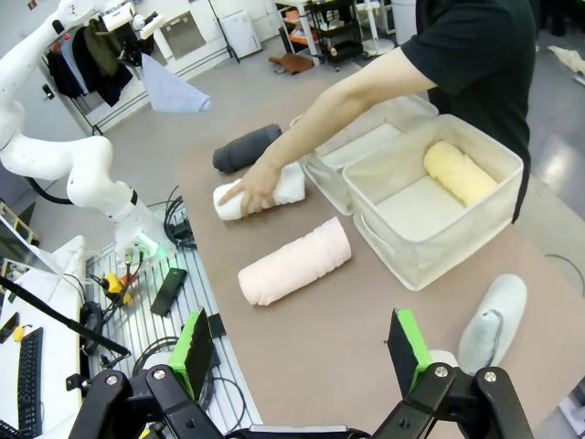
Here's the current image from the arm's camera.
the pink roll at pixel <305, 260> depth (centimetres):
59.1
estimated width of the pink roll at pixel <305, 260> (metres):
0.081
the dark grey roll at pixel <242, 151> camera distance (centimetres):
87.6
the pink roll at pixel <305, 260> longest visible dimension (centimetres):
21.0
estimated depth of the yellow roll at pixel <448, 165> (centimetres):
61.7
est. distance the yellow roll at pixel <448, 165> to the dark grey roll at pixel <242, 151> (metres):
0.525
